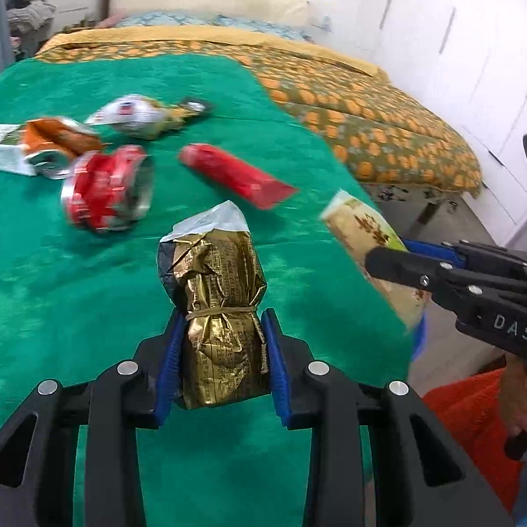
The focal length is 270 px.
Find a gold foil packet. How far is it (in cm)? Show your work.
Location: (211, 274)
Endpoints: (181, 311), (263, 295)
Span in the image = √((263 - 181)² + (311 - 295)²) = 84 px
True span ≈ 3.5 cm
Depth = focal length × true span / span in the image = 270 × 3.5 / 84 = 11.2 cm
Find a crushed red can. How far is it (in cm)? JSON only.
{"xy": [105, 192], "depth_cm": 17.1}
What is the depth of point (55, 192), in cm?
22.3
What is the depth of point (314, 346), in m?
0.168
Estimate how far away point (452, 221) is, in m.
1.245
